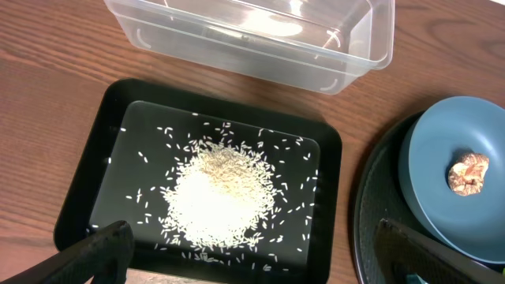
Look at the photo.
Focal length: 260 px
1. Distance between end-effector fingertips and the bowl near [458, 128], in centimetres?
39.8cm from the fingertips.
2. lateral delta fingertips to the black rectangular tray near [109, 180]
In centimetres, please.
About 16.4cm to the left.
3. How far away does the black rectangular tray sit from the point where this was shot, in centimetres?
It's about 28.7cm away.
